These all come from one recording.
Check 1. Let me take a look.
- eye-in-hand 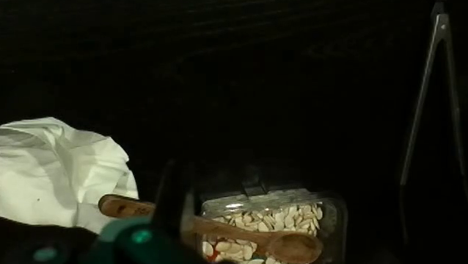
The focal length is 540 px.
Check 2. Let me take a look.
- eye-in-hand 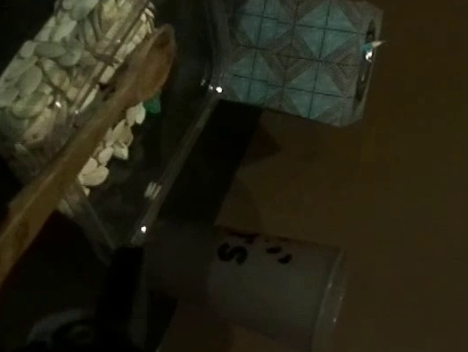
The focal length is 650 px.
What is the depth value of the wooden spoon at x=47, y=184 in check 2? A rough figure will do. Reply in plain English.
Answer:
25 cm or so.
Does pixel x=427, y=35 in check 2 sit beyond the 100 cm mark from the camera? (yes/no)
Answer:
no
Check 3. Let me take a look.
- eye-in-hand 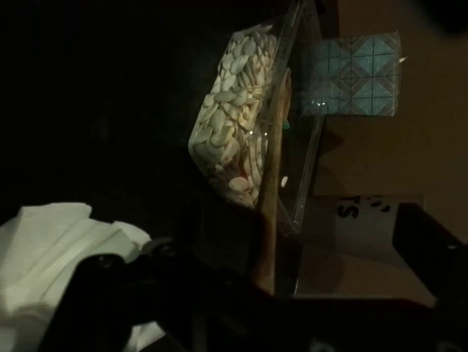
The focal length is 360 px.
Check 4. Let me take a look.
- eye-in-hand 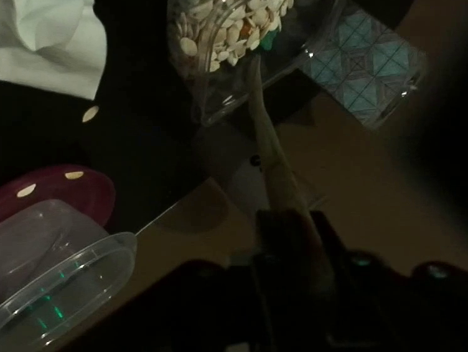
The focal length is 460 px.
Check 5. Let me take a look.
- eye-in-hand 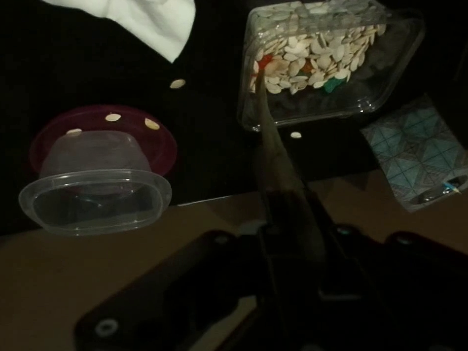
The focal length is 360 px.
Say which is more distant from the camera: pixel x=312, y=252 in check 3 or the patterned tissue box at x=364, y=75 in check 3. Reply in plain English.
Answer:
It would be pixel x=312, y=252 in check 3.
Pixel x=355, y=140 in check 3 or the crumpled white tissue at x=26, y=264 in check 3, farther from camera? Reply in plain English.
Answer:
Pixel x=355, y=140 in check 3, I'd say.
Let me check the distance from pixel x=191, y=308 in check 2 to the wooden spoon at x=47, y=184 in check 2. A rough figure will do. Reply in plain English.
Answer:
Approximately 45 cm.
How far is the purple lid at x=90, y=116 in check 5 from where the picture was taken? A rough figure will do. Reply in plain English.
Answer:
It's 42 cm away.
